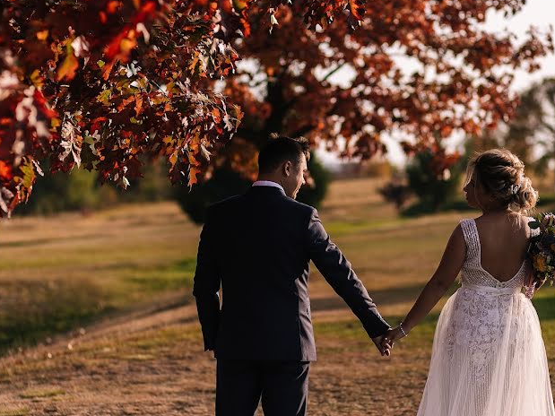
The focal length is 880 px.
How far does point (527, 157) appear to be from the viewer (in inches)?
2481

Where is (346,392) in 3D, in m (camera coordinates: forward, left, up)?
(10.09, -0.79, -2.10)

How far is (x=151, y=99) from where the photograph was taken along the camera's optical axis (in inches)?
233

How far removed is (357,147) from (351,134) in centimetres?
23

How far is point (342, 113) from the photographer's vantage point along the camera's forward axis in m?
14.6

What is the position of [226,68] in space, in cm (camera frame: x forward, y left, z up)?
(617, 36, 98)

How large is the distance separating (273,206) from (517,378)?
2.11 m

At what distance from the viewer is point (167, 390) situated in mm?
10260

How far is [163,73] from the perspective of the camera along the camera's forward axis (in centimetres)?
596

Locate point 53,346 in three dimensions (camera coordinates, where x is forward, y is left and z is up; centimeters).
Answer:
(1461, 374, -231)

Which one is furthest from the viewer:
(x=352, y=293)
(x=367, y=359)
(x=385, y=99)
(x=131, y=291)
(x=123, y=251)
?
(x=123, y=251)

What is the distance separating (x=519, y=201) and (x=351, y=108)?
8955 mm

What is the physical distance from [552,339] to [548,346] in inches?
24.3

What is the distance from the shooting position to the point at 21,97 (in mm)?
3832

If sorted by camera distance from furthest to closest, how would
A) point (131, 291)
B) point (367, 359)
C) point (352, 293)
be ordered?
point (131, 291), point (367, 359), point (352, 293)

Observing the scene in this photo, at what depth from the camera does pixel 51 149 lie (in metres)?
5.11

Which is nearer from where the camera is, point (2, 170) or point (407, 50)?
point (2, 170)

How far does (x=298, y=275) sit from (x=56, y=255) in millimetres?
26013

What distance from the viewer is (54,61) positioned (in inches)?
200

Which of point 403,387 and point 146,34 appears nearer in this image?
point 146,34

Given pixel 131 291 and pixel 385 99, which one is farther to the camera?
pixel 131 291

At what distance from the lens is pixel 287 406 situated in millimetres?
5153

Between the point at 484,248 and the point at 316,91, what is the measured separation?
9025 mm
